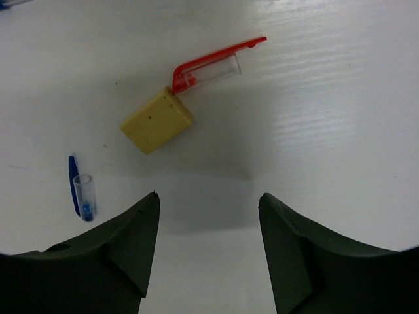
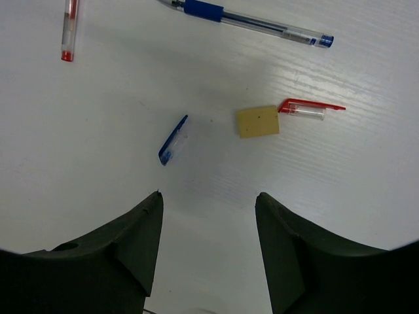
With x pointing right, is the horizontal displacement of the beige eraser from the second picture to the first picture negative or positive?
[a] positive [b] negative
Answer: b
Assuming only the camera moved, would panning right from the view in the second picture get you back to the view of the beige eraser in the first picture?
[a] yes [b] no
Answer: a
